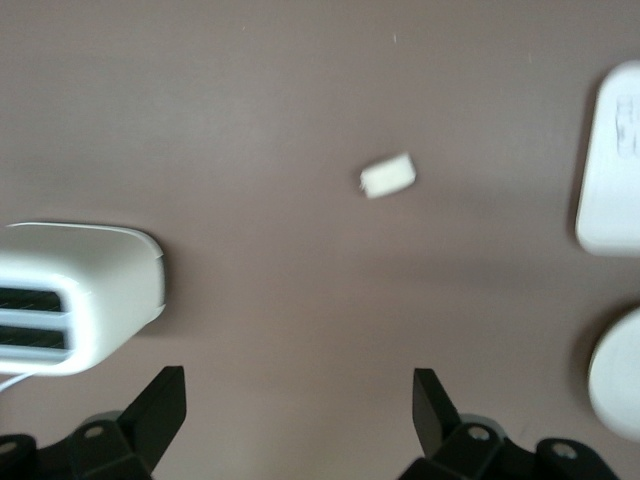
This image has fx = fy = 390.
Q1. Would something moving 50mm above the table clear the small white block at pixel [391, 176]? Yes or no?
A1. Yes

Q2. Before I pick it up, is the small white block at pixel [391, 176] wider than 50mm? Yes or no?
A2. No

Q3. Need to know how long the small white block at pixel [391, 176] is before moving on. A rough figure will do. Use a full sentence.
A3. The estimated length of the small white block at pixel [391, 176] is 66mm.

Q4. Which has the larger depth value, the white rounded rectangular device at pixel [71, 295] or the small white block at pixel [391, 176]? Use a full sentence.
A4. Of the white rounded rectangular device at pixel [71, 295] and the small white block at pixel [391, 176], the more remote from the camera is the small white block.

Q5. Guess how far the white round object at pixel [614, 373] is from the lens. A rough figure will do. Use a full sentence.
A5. The camera is separated from the white round object at pixel [614, 373] by 534mm.

